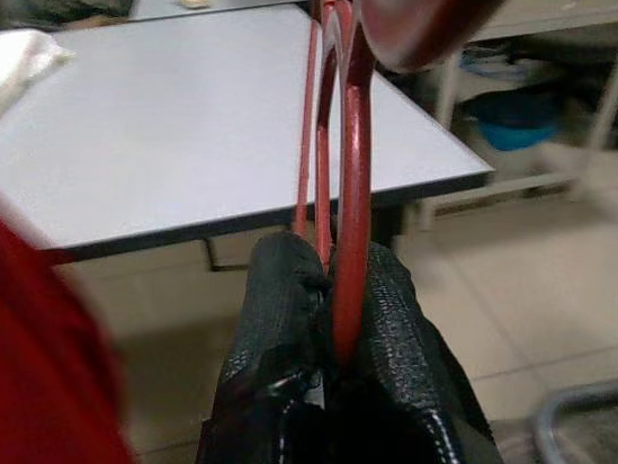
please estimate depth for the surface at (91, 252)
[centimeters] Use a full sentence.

The surface at (91, 252) lies at roughly 30.6 cm from the camera.

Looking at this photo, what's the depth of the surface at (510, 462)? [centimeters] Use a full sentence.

The surface at (510, 462) is at a depth of 46.8 cm.

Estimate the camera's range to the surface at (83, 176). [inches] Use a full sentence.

From the lens, the surface at (83, 176) is about 15.1 in away.

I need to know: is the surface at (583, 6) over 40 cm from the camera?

Yep.

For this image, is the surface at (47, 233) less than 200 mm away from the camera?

Nope.

